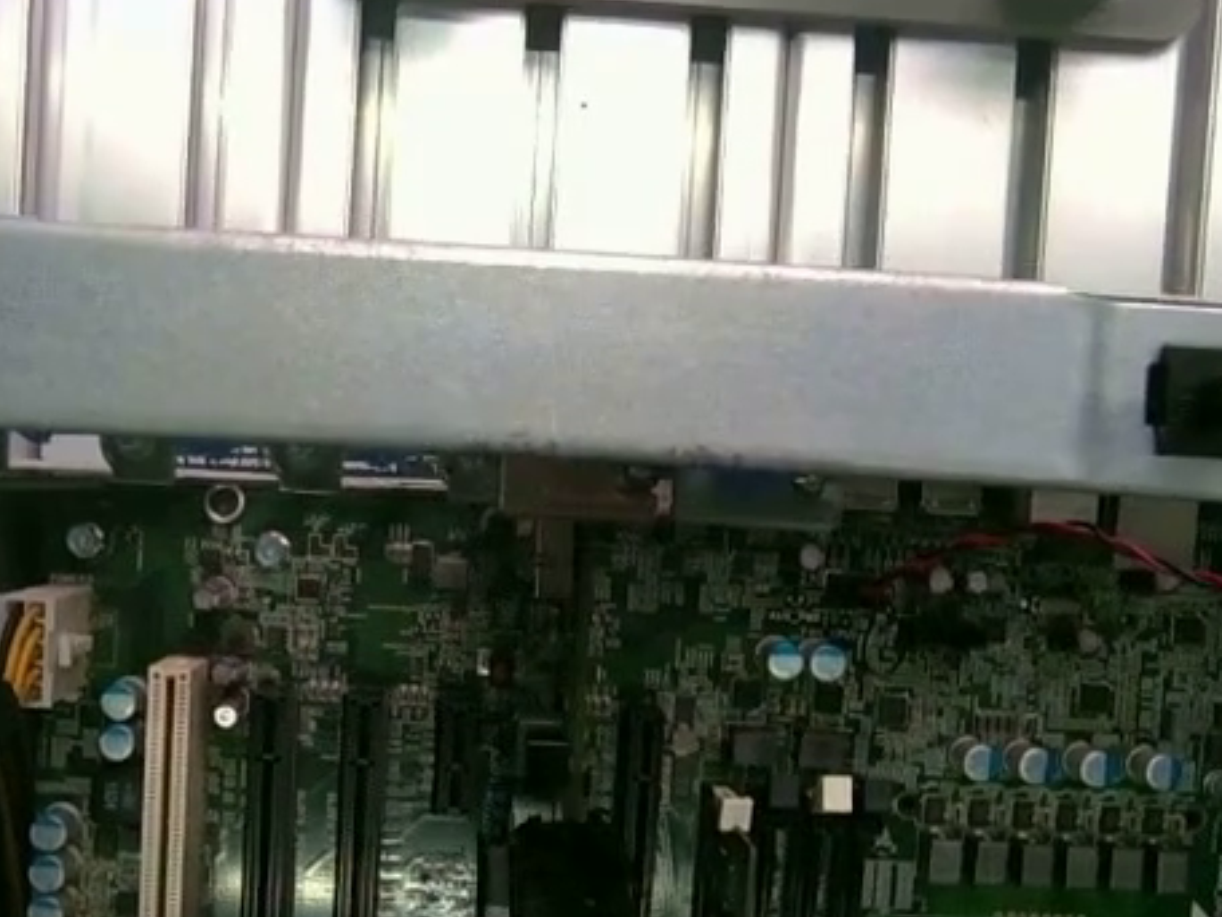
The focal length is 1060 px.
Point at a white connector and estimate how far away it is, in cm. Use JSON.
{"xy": [60, 609], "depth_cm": 21.7}
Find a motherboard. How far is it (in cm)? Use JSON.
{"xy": [917, 744], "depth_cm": 23.8}
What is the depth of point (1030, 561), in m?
0.237
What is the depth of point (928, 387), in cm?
8.6
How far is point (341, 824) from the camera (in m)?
0.236
